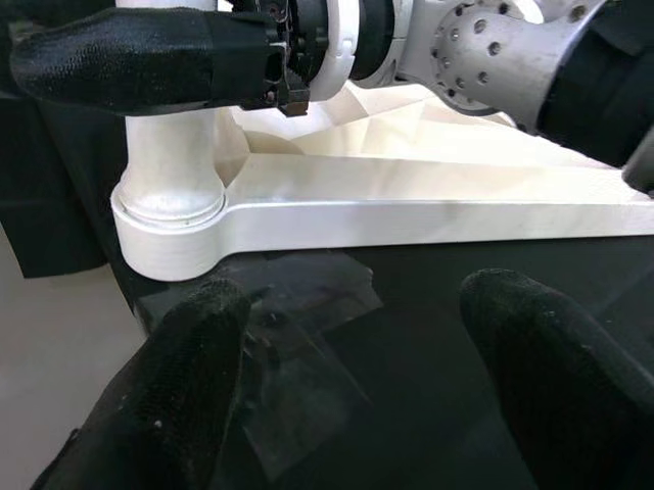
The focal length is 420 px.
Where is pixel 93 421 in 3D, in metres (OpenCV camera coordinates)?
(-0.035, 0.026, 0.061)

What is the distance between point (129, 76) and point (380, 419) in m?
0.163

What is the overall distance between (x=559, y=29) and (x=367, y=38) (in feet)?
0.221

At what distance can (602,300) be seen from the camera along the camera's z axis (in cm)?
30.3

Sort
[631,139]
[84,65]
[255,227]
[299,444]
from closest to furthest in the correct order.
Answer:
[84,65] → [631,139] → [299,444] → [255,227]

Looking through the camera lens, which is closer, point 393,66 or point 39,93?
point 39,93

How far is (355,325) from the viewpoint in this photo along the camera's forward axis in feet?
0.744

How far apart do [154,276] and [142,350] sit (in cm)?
15.5

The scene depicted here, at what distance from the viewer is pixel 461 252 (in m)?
0.297

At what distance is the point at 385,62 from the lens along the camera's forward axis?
0.180 metres

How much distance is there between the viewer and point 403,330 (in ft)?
0.757

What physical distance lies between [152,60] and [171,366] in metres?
0.081

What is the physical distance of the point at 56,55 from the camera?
97 mm

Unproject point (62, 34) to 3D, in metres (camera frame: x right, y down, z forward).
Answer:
(-0.064, -0.051, 0.099)

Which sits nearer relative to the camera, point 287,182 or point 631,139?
point 631,139

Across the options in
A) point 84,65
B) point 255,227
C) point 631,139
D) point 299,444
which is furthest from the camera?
point 255,227

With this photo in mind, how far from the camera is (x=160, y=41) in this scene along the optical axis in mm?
106

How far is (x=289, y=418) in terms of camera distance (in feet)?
0.583

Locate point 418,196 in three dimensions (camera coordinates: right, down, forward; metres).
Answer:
(0.055, -0.031, 0.264)

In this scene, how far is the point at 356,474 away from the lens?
166mm

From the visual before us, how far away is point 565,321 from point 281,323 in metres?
0.163

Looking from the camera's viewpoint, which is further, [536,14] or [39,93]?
[536,14]

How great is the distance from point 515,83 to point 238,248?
0.526ft
